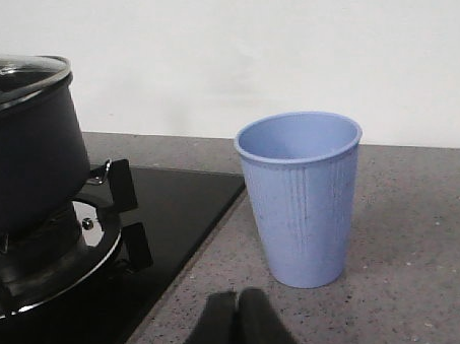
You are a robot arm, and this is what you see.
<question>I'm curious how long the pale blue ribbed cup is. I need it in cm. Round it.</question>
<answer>12 centimeters</answer>
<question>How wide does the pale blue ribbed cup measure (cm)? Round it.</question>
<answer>7 centimeters</answer>
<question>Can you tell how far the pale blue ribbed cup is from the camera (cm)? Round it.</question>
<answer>30 centimeters</answer>
